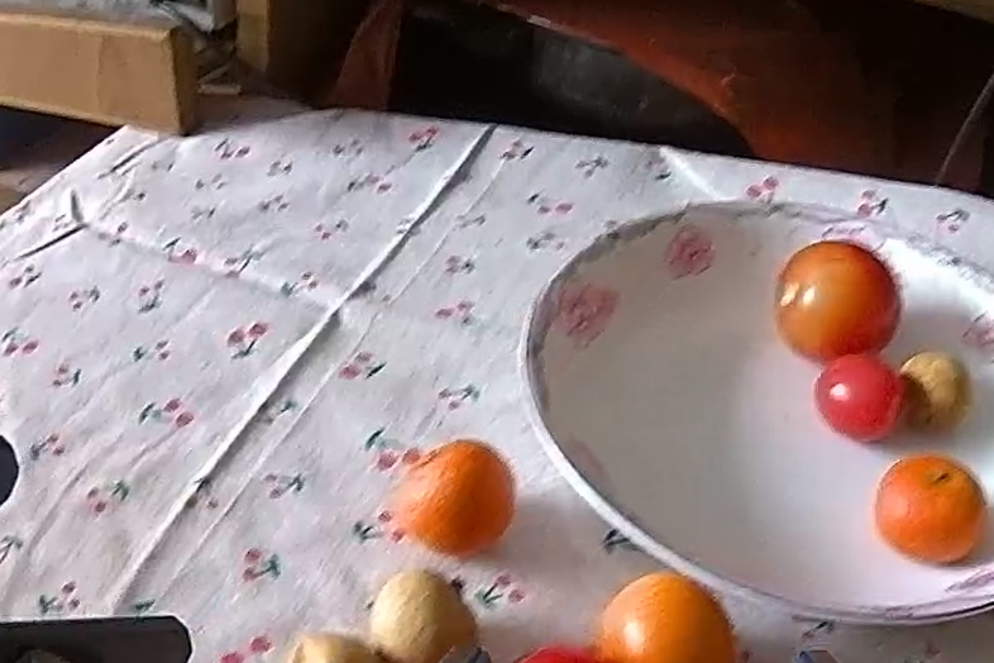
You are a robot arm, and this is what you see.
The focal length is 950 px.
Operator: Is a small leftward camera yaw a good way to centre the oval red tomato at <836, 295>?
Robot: no
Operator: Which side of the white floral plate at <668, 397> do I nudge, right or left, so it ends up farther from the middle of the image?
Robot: left
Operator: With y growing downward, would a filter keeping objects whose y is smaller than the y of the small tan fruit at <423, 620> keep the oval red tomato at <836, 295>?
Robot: yes
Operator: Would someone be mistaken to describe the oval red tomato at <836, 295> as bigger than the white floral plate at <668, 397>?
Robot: yes
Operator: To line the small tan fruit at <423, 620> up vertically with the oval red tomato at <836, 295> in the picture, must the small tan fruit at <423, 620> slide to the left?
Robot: no
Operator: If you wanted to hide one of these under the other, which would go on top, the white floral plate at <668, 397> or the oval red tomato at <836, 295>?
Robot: the white floral plate
